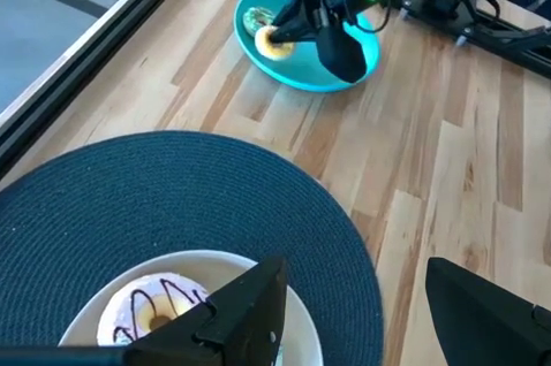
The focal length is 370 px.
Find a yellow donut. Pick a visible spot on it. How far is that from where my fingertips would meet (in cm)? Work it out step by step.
Where the fingertips would meet: pixel (365, 276), depth ≈ 11.0 cm
Yellow donut: pixel (276, 52), depth ≈ 48.2 cm
Forward = object depth - fingertip depth = 48.2 - 11.0 = 37.2 cm
Right of the fingertips ≈ -8.1 cm
Down from the fingertips ≈ -22.5 cm
Total distance = sqrt(forward^2 + right^2 + down^2) = sqrt(37.2^2 + (-8.1)^2 + (-22.5)^2) = 44.2 cm
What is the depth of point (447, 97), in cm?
56.8
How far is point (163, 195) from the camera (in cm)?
37.3
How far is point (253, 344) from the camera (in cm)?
7.4
